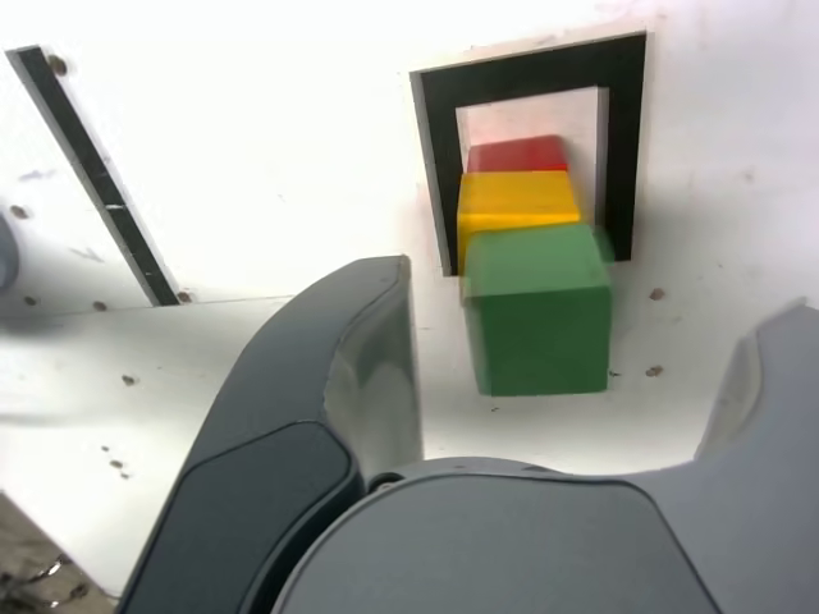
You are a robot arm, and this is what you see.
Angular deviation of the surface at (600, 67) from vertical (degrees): 89
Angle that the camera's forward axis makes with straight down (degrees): 36
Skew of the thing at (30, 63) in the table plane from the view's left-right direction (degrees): 78
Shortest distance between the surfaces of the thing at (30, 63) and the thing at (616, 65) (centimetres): 17
